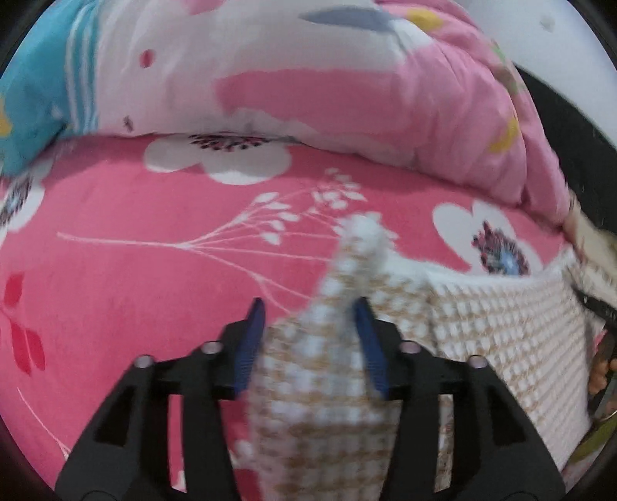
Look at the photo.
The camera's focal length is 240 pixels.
(1) What's the z-distance of the point at (232, 279) from the camera?
Solution: Approx. 16.7cm.
(2) Find the depth of the pink flowered bedspread at (135, 239).
Solution: Approx. 17.0cm.
(3) Length of the straight line joining the point at (232, 225) and the point at (245, 161)?
Solution: Approx. 9.6cm.
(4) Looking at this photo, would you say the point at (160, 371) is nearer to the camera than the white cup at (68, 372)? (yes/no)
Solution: No white cup visible.
